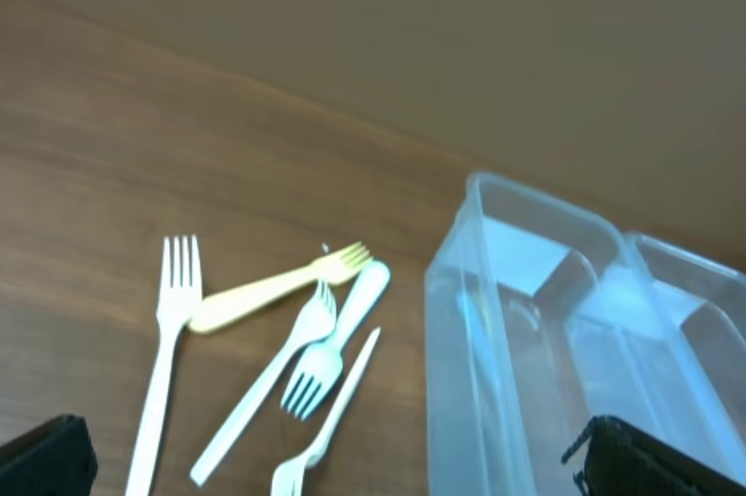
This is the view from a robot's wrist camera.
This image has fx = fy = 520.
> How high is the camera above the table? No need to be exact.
0.26 m
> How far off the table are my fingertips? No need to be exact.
0.18 m
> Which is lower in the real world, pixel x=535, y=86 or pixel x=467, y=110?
pixel x=467, y=110
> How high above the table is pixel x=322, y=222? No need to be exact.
0.00 m
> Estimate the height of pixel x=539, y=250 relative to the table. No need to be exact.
0.05 m
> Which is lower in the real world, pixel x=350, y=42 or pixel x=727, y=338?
pixel x=727, y=338
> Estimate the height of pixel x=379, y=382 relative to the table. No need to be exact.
0.00 m
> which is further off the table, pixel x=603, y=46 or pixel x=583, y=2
pixel x=583, y=2
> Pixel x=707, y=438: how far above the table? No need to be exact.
0.08 m
